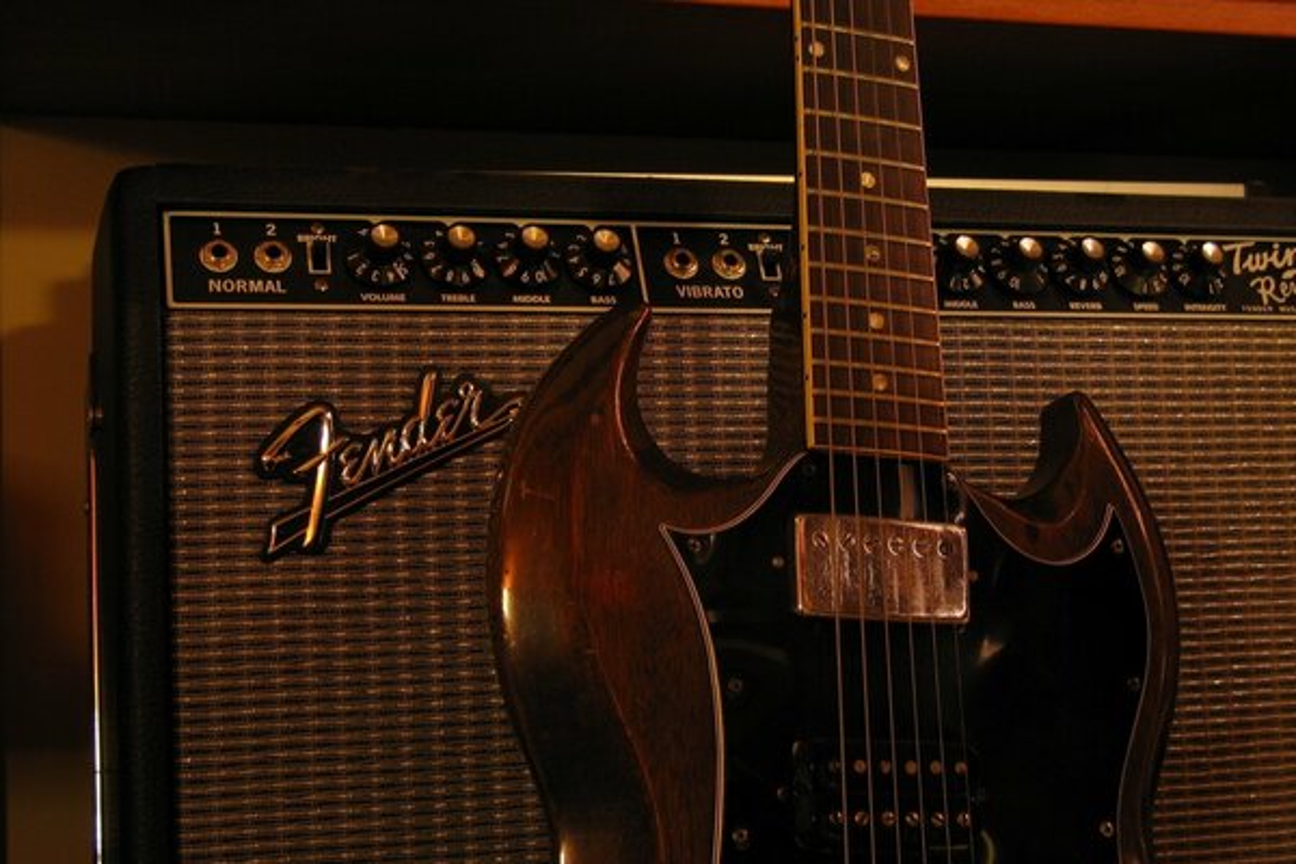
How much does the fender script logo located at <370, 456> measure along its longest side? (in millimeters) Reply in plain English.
It's about 126 mm long.
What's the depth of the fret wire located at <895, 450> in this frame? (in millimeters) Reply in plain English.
Estimated at 1082 mm.
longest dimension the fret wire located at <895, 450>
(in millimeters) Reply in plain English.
It comes to about 58 mm.
